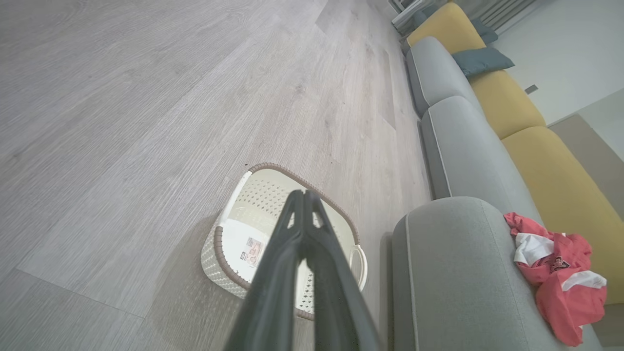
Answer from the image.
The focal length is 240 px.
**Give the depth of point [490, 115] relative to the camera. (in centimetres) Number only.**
201.4

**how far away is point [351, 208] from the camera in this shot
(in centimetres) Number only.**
82.3

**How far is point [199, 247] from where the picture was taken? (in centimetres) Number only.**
46.7

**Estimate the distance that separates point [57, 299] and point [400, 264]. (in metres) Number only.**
0.761

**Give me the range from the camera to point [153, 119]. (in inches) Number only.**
20.8

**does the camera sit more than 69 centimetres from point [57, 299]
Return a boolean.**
false

